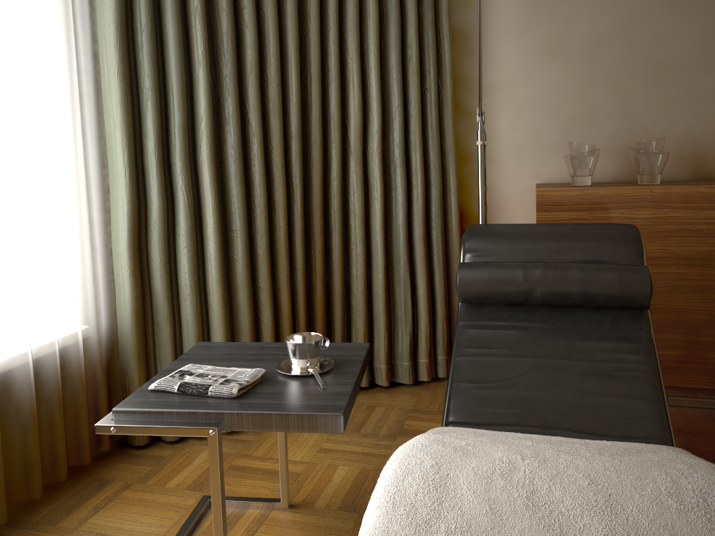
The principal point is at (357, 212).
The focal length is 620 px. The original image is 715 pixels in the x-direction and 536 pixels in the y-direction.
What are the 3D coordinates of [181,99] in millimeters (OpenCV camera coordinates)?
(-638, -411, 2240)

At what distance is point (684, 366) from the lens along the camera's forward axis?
97.3 inches

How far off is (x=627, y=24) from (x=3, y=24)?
250cm

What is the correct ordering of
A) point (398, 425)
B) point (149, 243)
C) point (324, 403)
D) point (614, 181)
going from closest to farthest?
1. point (324, 403)
2. point (149, 243)
3. point (398, 425)
4. point (614, 181)

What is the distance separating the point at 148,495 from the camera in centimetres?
197

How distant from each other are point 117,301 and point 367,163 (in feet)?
3.83

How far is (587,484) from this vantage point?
99 cm

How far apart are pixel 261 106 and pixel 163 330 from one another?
3.11ft

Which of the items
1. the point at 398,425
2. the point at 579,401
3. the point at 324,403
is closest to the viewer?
the point at 324,403

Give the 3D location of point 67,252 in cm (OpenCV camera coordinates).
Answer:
(-96, 13, 204)

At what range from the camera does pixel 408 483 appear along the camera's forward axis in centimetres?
103

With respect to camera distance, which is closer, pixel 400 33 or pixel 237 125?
pixel 237 125

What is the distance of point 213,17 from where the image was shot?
232cm

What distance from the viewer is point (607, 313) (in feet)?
6.14

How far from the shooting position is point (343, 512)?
72.2 inches

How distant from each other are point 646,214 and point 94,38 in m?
2.20

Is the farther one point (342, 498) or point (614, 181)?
point (614, 181)

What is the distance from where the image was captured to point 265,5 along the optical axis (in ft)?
7.89

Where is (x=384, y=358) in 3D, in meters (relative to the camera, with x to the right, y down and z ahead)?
(0.12, 0.65, 2.77)

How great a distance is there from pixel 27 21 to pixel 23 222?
0.61m

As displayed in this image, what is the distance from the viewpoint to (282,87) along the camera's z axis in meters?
2.52

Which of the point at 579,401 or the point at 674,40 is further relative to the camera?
the point at 674,40

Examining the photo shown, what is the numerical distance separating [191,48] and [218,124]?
293 millimetres
